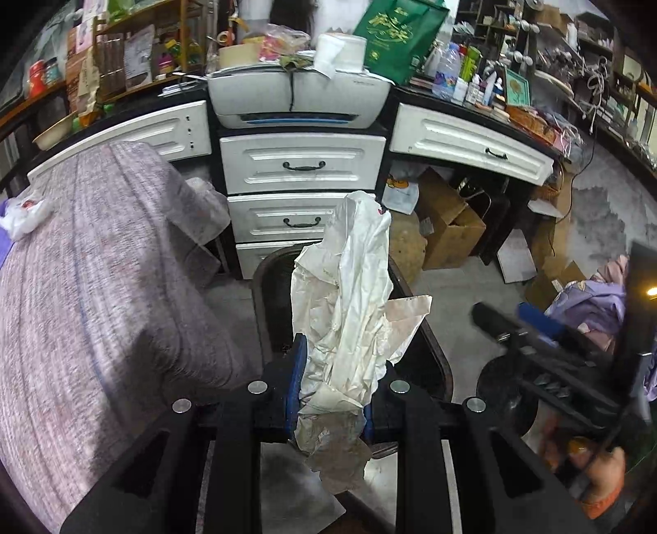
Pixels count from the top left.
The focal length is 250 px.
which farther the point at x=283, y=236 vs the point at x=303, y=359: the point at x=283, y=236
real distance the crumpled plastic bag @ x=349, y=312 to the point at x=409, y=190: 930 millimetres
